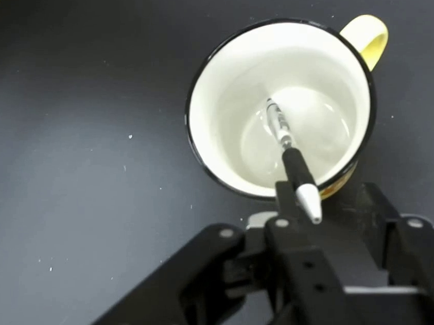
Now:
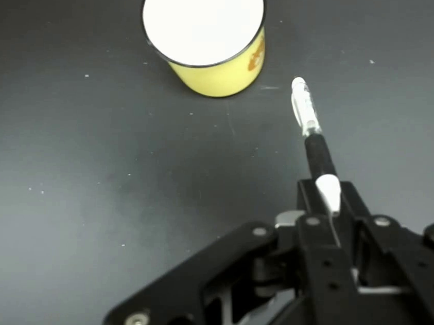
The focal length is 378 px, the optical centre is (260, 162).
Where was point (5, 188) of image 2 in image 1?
[15, 251]
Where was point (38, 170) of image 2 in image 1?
[52, 241]
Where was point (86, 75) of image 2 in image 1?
[130, 136]
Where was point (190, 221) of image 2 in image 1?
out of view
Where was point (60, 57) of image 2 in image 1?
[109, 106]
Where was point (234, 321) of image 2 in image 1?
on the gripper
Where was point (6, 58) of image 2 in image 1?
[55, 96]
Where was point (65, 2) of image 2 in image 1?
[130, 40]
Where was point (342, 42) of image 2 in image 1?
out of view
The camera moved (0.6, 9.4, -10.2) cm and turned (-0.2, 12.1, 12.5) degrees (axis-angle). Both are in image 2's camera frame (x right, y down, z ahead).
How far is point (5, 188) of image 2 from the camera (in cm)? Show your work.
Same point in image 1: (15, 251)
Lens distortion: small
With the camera's turn undone = (15, 251) rotated by (0.2, -12.1, -12.5) degrees = (-85, 335)
Disparity in y = 335 - 188 = 147 px
Pixels from centre = 335 - 162 = 173 px
Depth = (focal length * move down - pixels from centre * move ahead) / disparity = (378 * 9.4 - 173 * (-10.2)) / 147 = (3553.2 - (-1764.6)) / 147 = 5317.8 / 147 = 36.2 cm
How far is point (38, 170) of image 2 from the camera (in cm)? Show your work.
Same point in image 1: (52, 241)
Lens distortion: small
With the camera's turn undone = (52, 241) rotated by (0.2, -12.1, -12.5) degrees = (-39, 311)
Disparity in y = 311 - 170 = 141 px
Pixels from centre = 311 - 162 = 149 px
Depth = (focal length * move down - pixels from centre * move ahead) / disparity = (378 * 9.4 - 149 * (-10.2)) / 141 = (3553.2 - (-1519.8)) / 141 = 5073 / 141 = 36.0 cm
